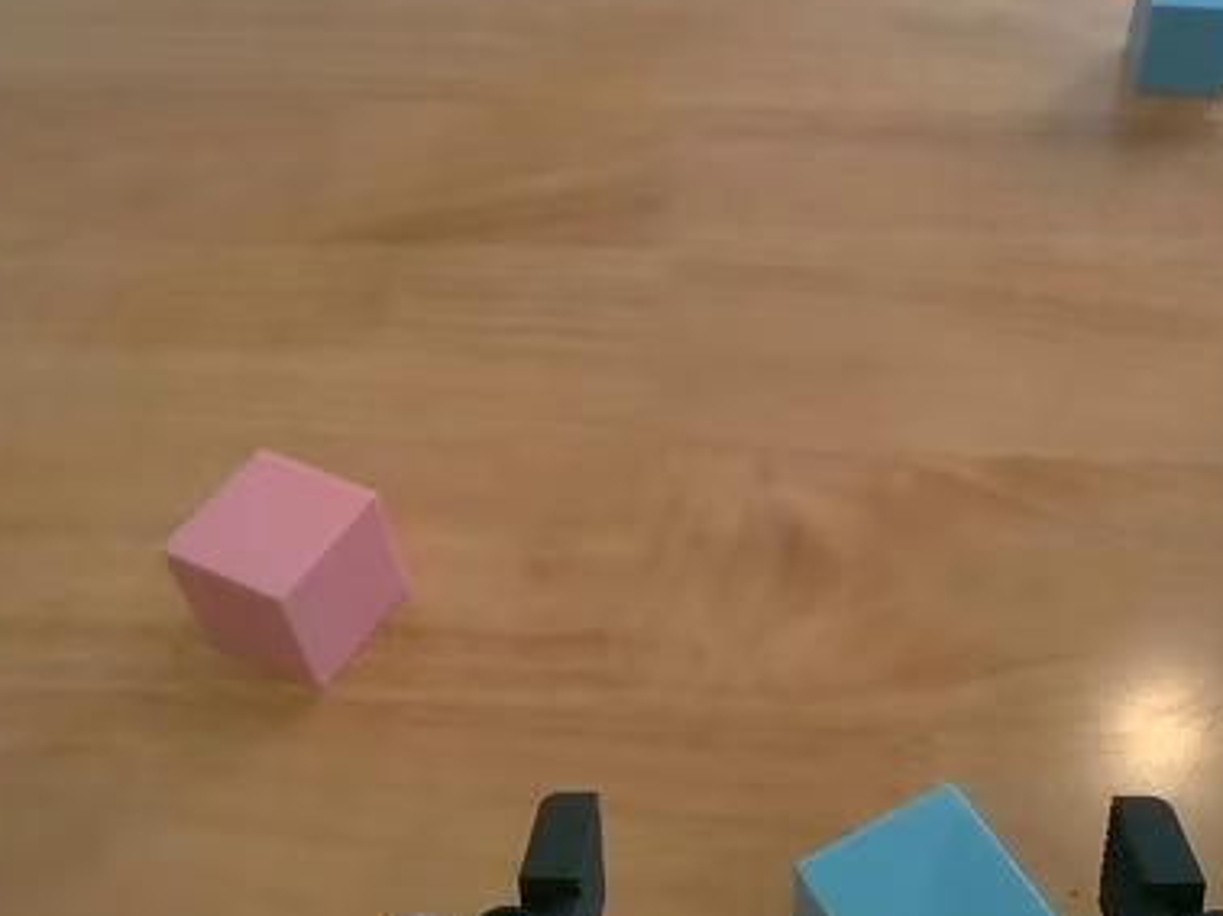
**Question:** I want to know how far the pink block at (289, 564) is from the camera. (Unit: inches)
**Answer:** 9 in

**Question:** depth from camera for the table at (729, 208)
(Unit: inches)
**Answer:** 14 in

